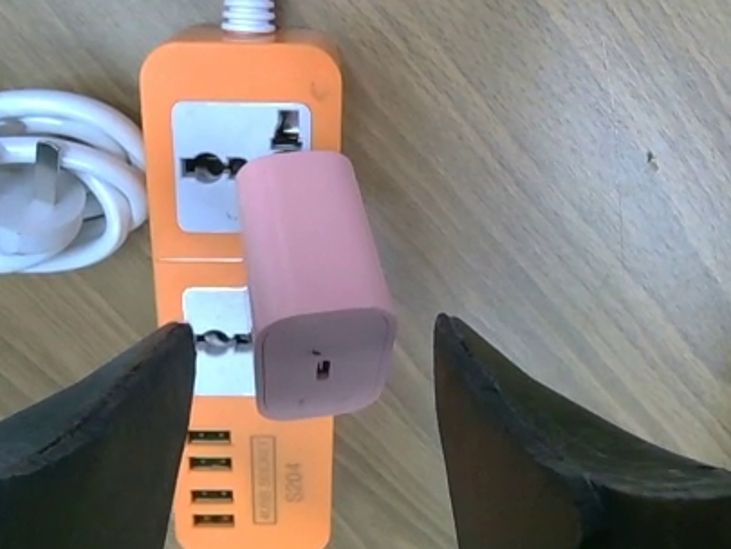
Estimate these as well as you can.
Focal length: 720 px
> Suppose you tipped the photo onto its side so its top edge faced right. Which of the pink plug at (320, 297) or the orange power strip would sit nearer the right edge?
the orange power strip
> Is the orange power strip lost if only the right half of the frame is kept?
yes
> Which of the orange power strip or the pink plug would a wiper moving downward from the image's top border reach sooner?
the orange power strip
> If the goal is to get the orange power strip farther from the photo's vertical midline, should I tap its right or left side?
right
